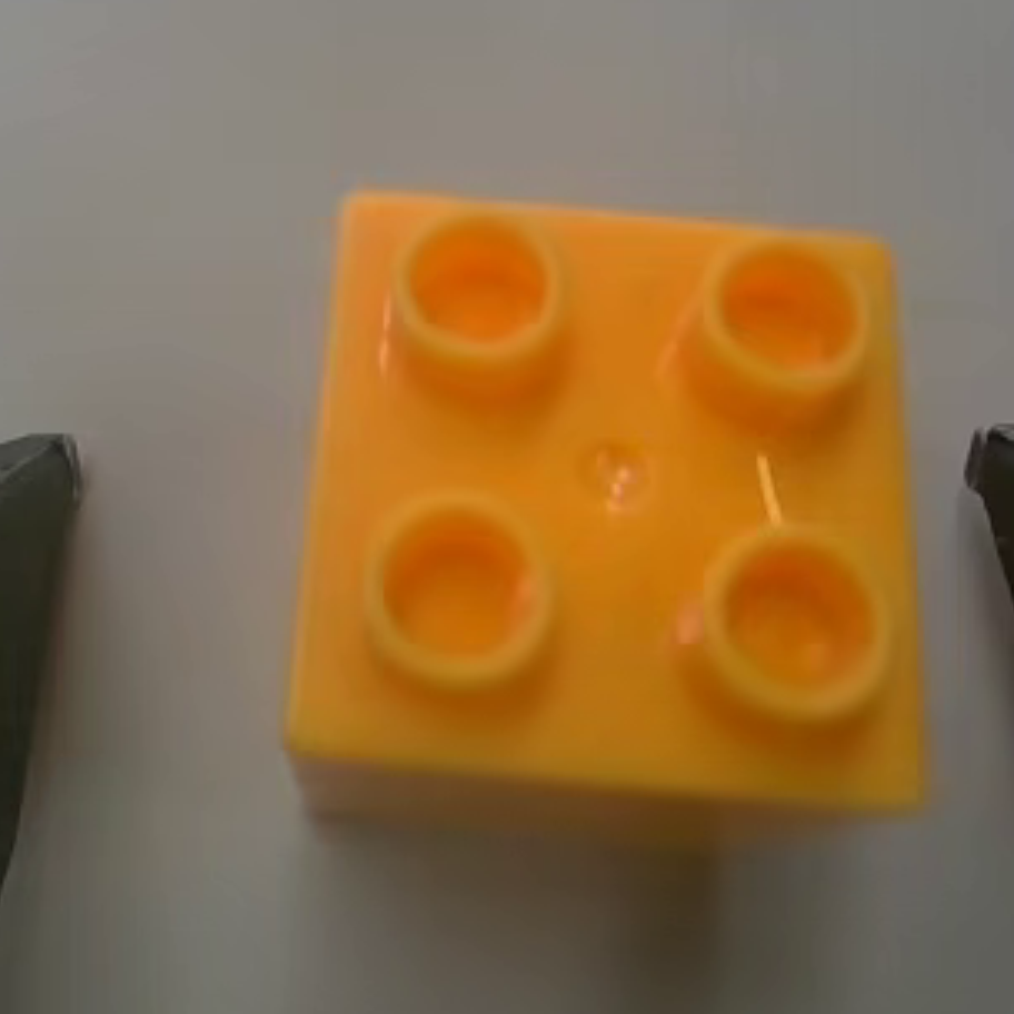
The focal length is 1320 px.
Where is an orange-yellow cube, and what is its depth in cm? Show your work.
Pixel: (615, 548)
Edge pixels: (309, 496), (907, 553)
Apparent size = √((907 - 309)² + (553 - 496)²) = 601 px
Real size ≈ 3.5 cm
Depth = focal length × real size / apparent size = 1320 × 3.5 / 601 = 7.7 cm
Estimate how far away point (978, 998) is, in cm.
8.8
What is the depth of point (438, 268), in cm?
8.4
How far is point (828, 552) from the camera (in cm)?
7.4
